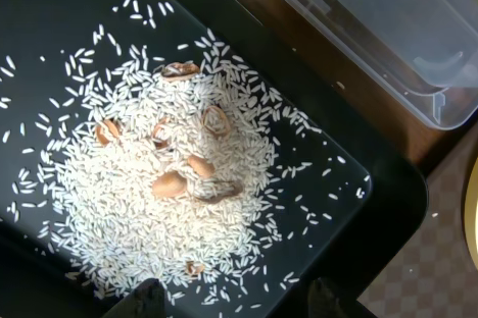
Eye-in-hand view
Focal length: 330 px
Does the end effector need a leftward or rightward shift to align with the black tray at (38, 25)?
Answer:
left
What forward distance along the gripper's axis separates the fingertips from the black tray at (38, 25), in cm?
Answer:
11.6 cm
